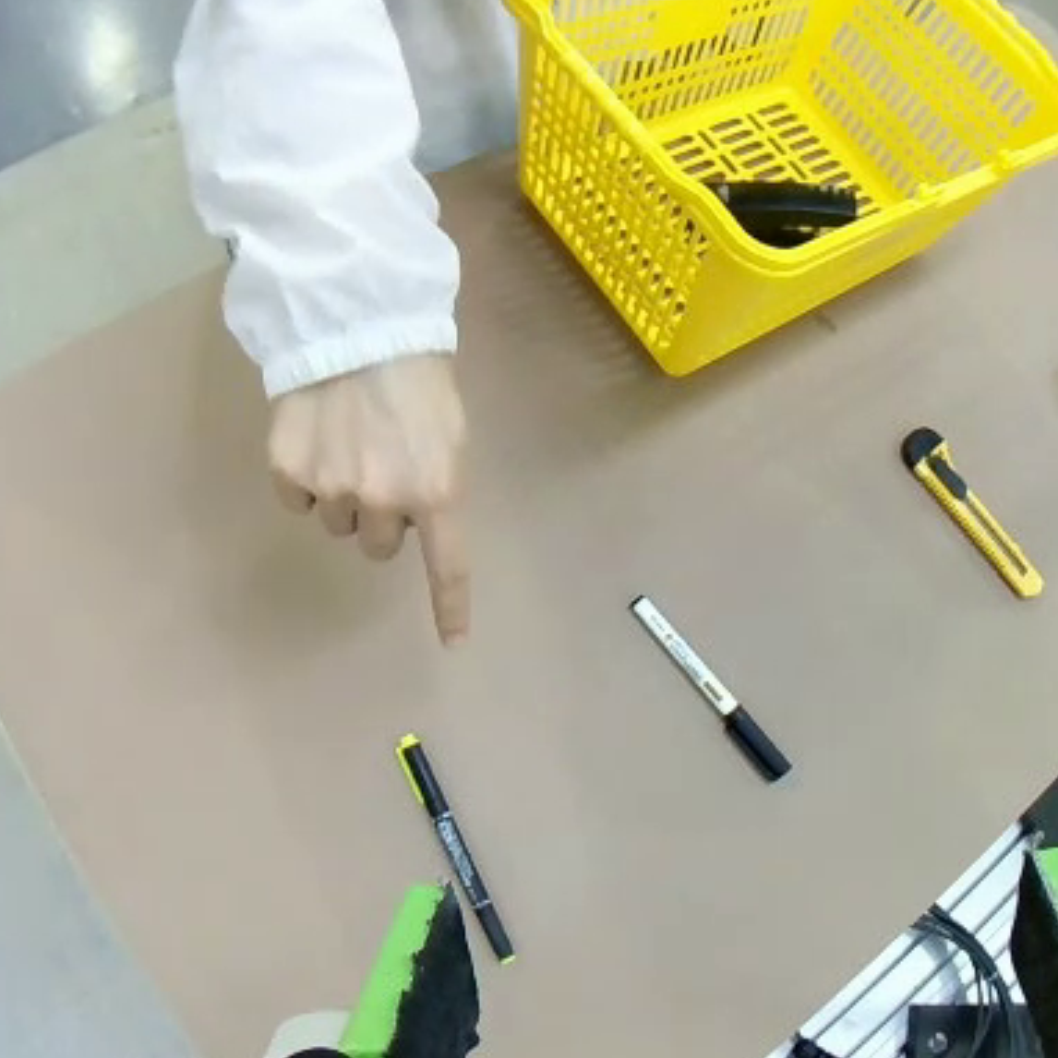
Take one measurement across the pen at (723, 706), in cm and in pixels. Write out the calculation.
Actual size: about 13.5 cm
Opposite edges: (634, 600), (780, 774)
Size in pixels = sqrt((780 - 634)^2 + (774 - 600)^2) = 227 px
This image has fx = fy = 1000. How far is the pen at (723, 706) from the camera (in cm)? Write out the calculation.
Depth = focal length * actual size / size in pixels = 1000 * 13.5 / 227 = 59.5 cm
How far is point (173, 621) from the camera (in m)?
0.52
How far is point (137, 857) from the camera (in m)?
0.47
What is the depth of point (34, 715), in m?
0.48
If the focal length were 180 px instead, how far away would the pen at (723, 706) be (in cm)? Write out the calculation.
Depth = focal length * actual size / size in pixels = 180 * 13.5 / 227 = 10.7 cm
